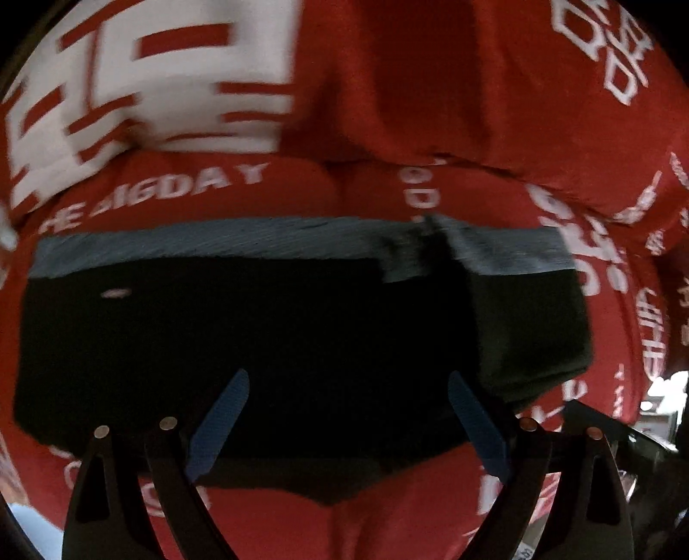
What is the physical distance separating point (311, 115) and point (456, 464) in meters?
0.339

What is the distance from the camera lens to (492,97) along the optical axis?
0.166 meters

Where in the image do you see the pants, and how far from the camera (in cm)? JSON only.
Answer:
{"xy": [259, 345], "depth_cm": 18.3}

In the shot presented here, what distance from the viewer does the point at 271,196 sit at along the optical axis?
0.760 ft

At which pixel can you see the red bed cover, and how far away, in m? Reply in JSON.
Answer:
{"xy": [431, 86], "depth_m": 0.169}

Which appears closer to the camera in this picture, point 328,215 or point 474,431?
point 474,431

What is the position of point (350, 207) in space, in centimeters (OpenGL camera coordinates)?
(0.8, 9.3, -26.9)

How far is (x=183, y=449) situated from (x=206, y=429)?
0.014 m

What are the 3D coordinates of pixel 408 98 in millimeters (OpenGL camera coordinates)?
(58, 177, -183)

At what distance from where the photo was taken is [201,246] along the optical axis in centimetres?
16.9

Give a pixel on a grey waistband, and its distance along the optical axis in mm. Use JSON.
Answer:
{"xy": [215, 246], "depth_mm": 173}

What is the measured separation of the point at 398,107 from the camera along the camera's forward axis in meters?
0.193

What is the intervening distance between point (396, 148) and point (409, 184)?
0.146ft

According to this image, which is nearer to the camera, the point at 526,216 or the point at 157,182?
the point at 157,182

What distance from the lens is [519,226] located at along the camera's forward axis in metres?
0.284

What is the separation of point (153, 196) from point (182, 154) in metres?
0.057

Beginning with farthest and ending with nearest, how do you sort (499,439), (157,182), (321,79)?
(157,182) → (321,79) → (499,439)

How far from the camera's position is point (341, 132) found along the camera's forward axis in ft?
0.689

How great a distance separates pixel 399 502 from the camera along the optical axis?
182mm

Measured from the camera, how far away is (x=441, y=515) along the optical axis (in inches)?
7.04
